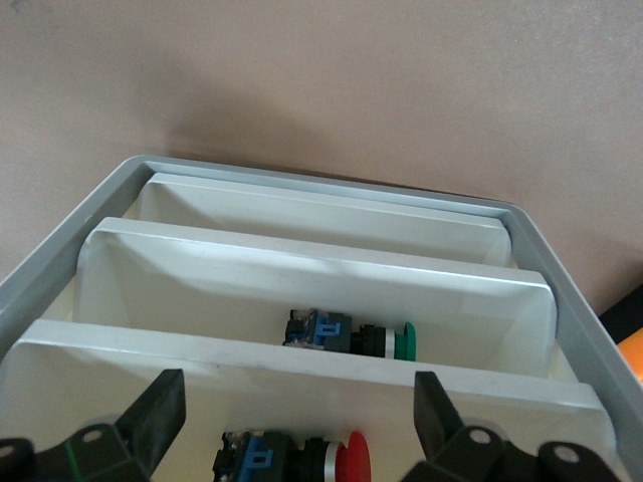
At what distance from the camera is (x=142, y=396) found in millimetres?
127

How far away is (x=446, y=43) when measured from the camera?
0.226 metres

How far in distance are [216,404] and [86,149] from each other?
21.8 cm

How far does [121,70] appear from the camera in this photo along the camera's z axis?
25.1 centimetres

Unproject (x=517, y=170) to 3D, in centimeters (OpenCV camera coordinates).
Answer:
(13.4, -5.2, 27.0)

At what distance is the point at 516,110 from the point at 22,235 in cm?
41.2

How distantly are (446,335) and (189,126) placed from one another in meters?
0.223

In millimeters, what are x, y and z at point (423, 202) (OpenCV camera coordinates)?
(70, -30, 274)

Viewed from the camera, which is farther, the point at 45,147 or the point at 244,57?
the point at 45,147

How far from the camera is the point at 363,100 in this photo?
250 millimetres

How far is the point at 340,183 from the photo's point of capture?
276mm

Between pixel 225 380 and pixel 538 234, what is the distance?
21.3 cm

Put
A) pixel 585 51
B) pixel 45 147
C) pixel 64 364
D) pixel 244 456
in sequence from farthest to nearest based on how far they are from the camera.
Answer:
1. pixel 45 147
2. pixel 585 51
3. pixel 244 456
4. pixel 64 364

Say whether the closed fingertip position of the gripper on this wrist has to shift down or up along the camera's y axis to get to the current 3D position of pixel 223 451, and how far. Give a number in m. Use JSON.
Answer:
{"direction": "down", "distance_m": 0.048}

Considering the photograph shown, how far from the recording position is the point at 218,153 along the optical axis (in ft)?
0.921

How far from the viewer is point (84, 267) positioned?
0.200m

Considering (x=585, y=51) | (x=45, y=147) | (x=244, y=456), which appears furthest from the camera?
(x=45, y=147)

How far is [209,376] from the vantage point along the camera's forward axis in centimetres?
16.8

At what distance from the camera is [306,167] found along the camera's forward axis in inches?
11.11

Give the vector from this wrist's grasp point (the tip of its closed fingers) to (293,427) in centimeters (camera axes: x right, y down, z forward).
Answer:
(-0.5, 3.1, 3.5)

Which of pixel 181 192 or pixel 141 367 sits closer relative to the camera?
pixel 141 367

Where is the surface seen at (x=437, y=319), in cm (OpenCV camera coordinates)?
(6.9, 4.5, 23.7)

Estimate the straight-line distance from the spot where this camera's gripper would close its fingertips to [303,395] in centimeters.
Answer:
1.1

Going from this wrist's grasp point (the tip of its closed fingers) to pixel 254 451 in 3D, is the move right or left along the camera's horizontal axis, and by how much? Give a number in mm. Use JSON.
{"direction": "left", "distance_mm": 26}

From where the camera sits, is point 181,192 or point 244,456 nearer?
point 244,456

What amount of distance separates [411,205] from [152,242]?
170 millimetres

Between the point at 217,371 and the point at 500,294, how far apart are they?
0.515 feet
